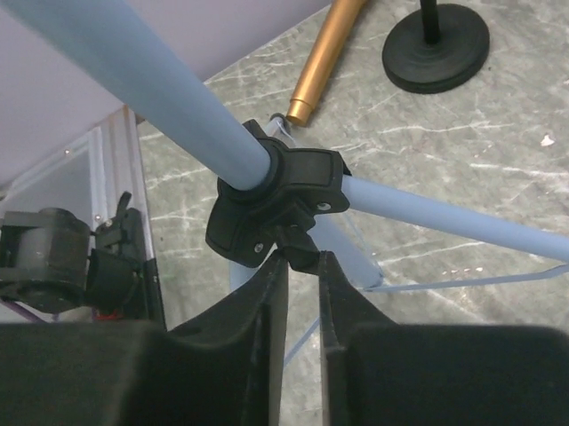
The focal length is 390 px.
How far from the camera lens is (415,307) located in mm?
332

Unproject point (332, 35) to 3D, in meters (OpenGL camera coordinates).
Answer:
(0.057, 0.213, -0.455)

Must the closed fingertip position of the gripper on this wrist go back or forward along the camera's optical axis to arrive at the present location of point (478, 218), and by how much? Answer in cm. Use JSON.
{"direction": "forward", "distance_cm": 2.0}

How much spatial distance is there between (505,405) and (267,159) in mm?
122

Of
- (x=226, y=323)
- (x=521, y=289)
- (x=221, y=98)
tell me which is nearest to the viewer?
(x=226, y=323)

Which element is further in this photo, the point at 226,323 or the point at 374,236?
the point at 374,236

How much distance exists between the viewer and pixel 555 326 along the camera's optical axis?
0.28 m

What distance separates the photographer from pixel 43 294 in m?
0.36

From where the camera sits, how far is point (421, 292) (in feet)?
1.10

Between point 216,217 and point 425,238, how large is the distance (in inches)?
9.91

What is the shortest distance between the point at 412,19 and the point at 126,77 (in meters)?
0.42

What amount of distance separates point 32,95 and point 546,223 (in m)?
0.66

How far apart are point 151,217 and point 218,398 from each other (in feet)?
1.60

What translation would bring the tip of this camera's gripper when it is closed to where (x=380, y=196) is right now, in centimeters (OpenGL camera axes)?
(3.2, 2.5, -0.6)

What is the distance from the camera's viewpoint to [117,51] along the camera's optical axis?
92 mm

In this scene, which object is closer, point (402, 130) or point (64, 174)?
point (402, 130)

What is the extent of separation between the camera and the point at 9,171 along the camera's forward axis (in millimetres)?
671

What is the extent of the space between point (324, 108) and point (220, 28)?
216mm

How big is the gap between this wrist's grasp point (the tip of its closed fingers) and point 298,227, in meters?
0.01

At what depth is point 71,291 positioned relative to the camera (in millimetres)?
376

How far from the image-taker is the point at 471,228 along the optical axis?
168 mm

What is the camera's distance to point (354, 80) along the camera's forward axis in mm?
454

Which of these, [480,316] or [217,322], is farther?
[480,316]

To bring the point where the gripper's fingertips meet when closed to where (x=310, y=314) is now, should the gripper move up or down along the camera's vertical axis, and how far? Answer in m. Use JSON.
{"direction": "down", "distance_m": 0.080}

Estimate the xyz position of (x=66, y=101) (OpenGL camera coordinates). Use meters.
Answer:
(-0.318, 0.164, -0.591)

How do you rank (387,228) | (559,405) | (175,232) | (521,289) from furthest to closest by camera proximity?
(175,232), (387,228), (521,289), (559,405)

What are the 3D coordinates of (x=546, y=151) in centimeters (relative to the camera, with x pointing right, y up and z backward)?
(23.8, 5.6, -32.9)
